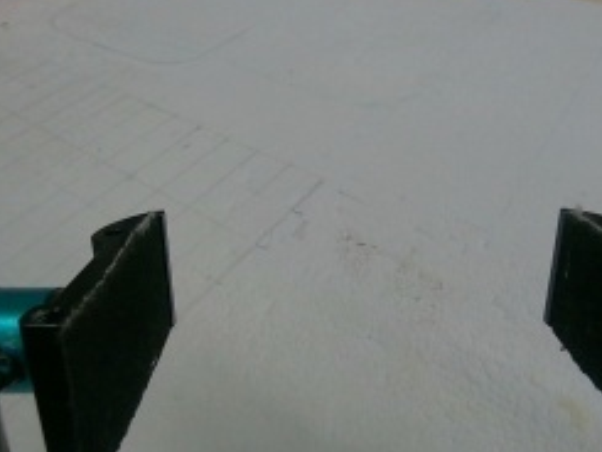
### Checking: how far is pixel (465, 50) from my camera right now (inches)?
12.7 inches.

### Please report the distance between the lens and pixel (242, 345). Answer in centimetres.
18.4 centimetres.

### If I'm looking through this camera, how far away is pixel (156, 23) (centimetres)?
37.3 centimetres.

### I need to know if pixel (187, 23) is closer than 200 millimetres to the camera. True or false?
False.

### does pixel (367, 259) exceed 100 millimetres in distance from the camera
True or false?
True.

